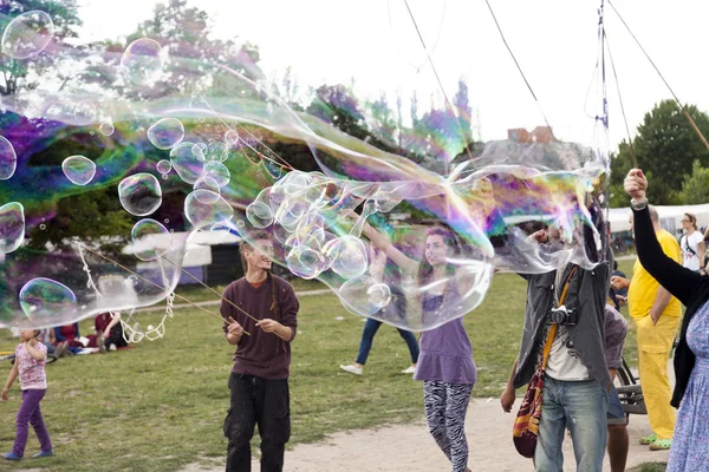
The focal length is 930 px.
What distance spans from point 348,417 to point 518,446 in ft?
12.3

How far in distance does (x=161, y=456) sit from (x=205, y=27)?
6.01 meters

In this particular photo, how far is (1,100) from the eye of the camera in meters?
5.32

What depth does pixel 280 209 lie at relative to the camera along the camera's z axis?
5348mm

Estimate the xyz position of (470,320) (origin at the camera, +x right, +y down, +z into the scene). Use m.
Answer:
(2.10, 1.53, 16.81)

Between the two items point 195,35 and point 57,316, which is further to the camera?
point 195,35

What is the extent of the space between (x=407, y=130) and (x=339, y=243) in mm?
779

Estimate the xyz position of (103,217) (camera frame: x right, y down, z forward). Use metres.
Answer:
(-1.89, -0.14, 6.99)

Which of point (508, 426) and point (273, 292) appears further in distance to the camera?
point (508, 426)

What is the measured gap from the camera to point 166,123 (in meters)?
5.42

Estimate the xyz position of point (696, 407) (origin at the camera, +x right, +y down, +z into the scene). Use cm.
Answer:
(136, 68, 370)

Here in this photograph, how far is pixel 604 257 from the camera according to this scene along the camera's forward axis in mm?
4660

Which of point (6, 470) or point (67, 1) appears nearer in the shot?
point (6, 470)

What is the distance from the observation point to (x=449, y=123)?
5293mm

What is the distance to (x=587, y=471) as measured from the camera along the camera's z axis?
4441 millimetres

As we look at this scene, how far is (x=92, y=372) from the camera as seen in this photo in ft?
40.9

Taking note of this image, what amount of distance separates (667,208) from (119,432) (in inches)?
1520

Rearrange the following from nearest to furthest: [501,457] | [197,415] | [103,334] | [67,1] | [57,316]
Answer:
[57,316], [501,457], [197,415], [67,1], [103,334]

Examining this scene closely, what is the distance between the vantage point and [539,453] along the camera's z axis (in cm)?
457

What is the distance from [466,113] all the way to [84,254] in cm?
243

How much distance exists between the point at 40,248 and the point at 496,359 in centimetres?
698

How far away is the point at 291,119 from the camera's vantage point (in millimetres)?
5508

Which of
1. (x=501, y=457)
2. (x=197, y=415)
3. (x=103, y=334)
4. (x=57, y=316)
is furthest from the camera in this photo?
(x=103, y=334)
